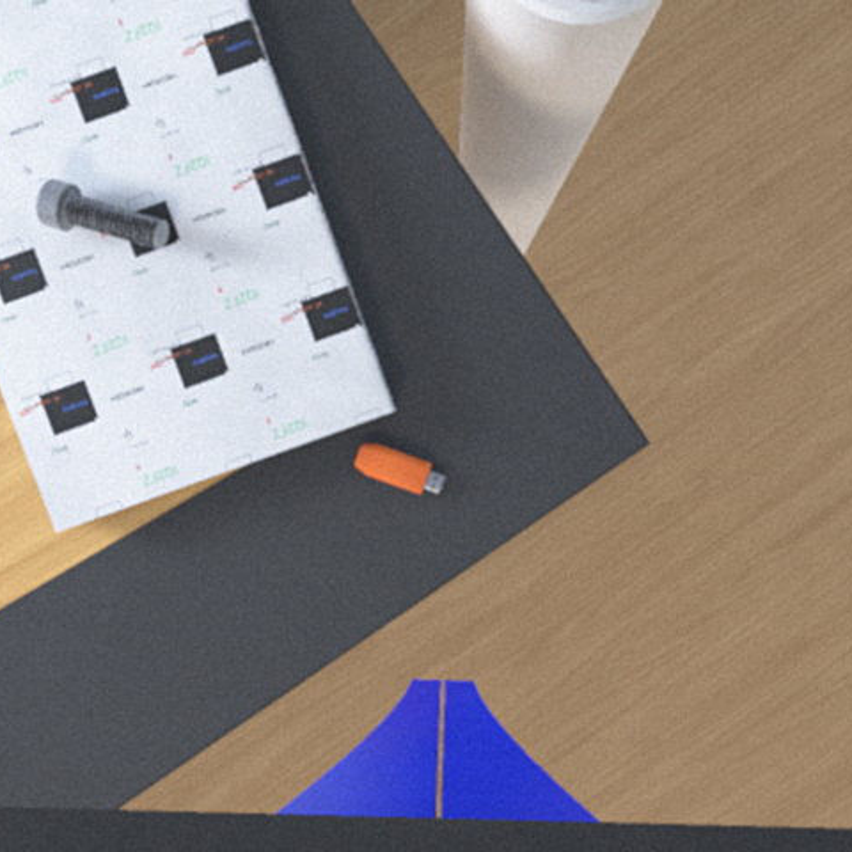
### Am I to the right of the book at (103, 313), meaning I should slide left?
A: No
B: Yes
B

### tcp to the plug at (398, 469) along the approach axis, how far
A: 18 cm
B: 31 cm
A

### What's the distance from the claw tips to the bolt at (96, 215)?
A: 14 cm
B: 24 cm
B

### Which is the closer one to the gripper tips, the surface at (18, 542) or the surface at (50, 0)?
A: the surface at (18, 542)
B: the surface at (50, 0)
A

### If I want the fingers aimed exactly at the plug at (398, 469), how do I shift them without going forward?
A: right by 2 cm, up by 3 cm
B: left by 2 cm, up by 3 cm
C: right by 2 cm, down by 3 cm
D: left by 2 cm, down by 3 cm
B

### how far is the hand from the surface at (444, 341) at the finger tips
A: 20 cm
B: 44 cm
A

